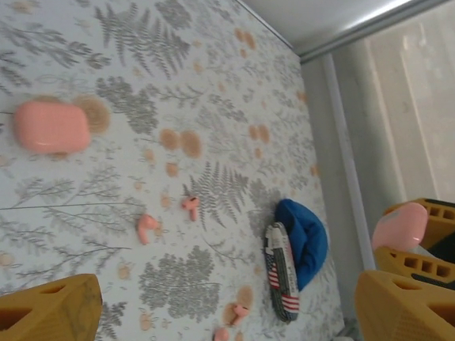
Operator: how far till the fingertips are even with the small salmon-pink earbud at (148, 222)
[a] 20.9 cm
[b] 73.4 cm
[c] 31.8 cm
[d] 48.3 cm
Robot: a
Operator: Which side would I find the salmon-pink charging case at (49, 127) on relative to my fingers, left or right?
[a] left
[b] right
Robot: a
Operator: sideways offset the flag-striped pouch vs gripper
[a] right: 9.2 cm
[b] left: 9.2 cm
Robot: a
Operator: If the gripper were to line up with the small salmon-pink earbud at (148, 222), would it shift left or right?
[a] right
[b] left
Robot: b
